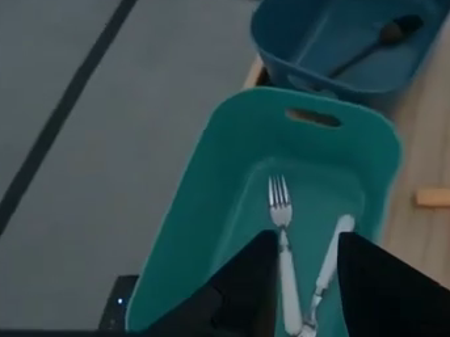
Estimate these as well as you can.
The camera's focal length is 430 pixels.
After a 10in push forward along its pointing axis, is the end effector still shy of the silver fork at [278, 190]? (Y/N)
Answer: Y
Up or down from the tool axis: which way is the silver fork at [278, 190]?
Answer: down
